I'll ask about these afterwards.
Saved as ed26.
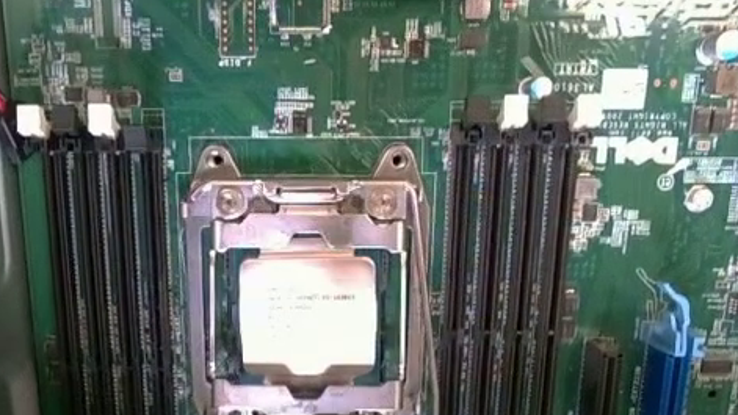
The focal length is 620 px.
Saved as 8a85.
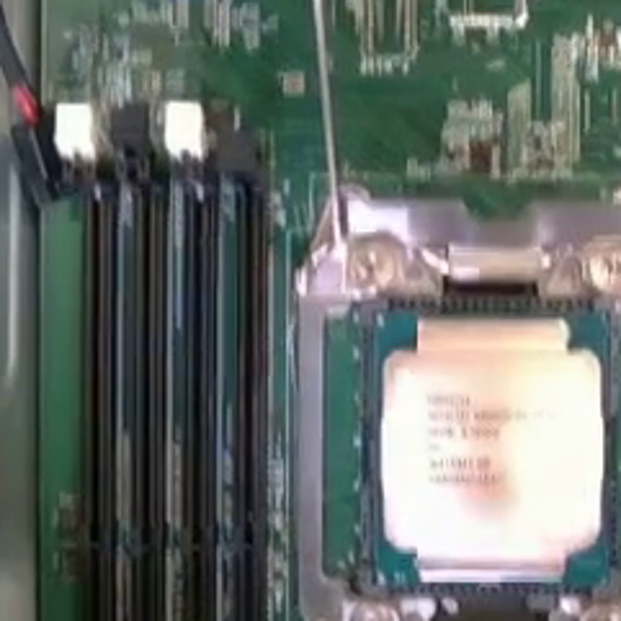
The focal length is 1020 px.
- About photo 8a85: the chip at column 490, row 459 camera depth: 19.4 cm
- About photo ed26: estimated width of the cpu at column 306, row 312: 4.3 cm
